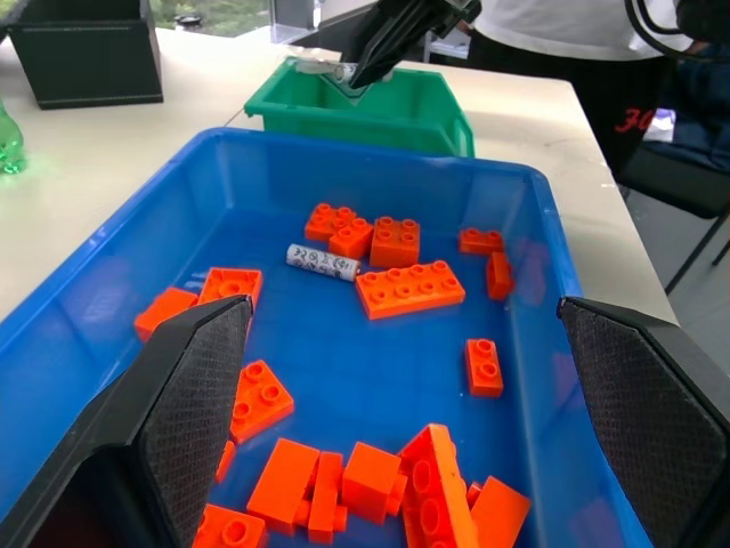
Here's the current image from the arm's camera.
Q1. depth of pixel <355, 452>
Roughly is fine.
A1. It's roughly 7 in from the lens.

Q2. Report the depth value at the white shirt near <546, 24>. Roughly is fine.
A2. Its depth is about 32 in.

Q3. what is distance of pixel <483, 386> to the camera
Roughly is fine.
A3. Roughly 9 in.

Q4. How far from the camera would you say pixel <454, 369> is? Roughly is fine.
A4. The depth is 9 in.

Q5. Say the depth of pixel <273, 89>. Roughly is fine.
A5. The depth is 13 in.

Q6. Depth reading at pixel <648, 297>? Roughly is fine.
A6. Its depth is about 12 in.

